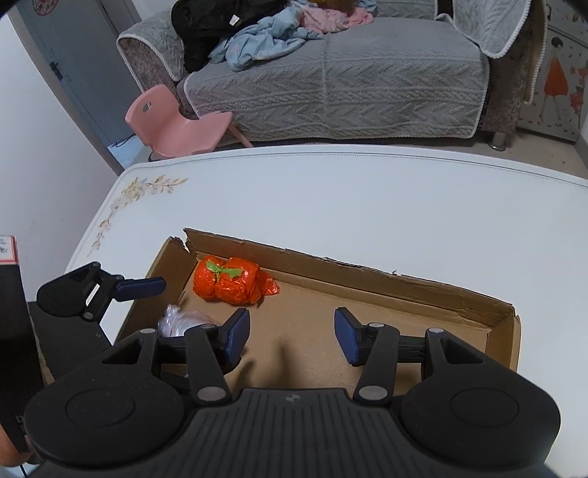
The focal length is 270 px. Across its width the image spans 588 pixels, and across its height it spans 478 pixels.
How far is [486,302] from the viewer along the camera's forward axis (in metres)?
0.183

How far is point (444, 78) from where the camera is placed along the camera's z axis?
66.3 cm

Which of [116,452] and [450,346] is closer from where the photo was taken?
[116,452]

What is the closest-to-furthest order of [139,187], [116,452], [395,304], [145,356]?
[116,452] → [145,356] → [395,304] → [139,187]

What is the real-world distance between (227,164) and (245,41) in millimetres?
763

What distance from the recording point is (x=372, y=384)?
6.2 cm

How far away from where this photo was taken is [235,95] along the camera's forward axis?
3.044ft

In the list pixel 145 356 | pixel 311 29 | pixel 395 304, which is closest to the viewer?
pixel 145 356

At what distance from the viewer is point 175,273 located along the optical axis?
0.974ft

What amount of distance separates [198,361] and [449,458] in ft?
0.226

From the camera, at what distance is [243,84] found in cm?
88.3

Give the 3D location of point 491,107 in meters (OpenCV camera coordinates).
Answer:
(0.717, -0.552, 0.702)

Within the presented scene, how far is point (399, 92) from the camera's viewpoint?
76.7cm

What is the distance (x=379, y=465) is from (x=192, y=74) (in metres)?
1.346

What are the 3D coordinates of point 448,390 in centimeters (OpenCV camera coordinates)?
(3.7, 3.3, 5.4)

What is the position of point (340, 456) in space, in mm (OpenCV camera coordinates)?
(8, 36, 40)

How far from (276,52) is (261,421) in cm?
108.5

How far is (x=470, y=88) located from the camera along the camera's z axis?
0.651m

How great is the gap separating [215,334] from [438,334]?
8.2 centimetres

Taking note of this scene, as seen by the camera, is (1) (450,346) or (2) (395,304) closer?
(1) (450,346)

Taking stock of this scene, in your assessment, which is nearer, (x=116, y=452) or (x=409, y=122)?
(x=116, y=452)

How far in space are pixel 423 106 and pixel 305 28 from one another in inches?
21.29

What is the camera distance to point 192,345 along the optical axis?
8.1 centimetres
